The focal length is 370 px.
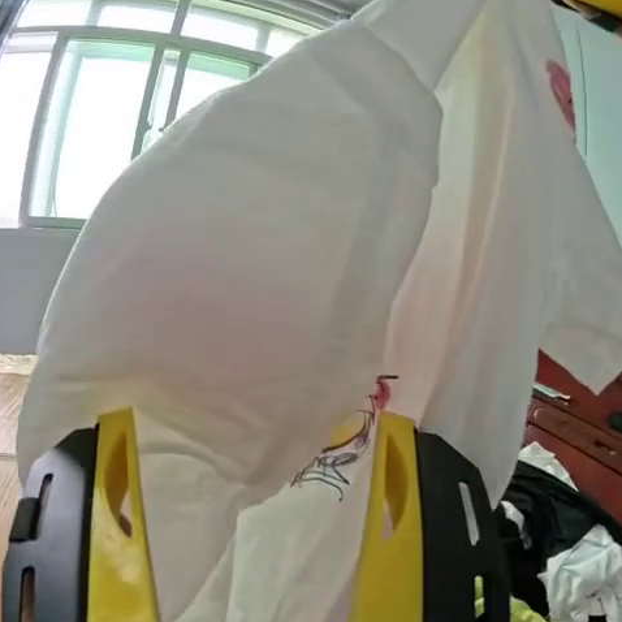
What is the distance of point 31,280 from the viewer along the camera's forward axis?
217.3 centimetres

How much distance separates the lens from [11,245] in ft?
6.832

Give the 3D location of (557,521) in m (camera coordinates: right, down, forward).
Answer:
(0.721, 0.516, 0.794)

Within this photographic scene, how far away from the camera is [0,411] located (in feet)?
3.269

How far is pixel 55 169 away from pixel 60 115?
44.5cm

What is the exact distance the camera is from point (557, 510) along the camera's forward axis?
82.5 cm

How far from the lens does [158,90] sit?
8.240 feet

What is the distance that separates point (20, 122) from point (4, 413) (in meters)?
2.357

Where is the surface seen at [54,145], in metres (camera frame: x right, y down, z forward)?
(-1.791, -1.374, 2.232)

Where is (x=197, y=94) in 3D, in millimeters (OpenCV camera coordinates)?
(-801, -1762, 2640)

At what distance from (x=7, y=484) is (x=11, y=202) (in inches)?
94.69

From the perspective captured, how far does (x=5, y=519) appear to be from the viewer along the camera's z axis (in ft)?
1.766

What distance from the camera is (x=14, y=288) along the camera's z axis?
83.34 inches

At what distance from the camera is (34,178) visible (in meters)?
2.173

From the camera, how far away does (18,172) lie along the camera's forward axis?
2127 mm
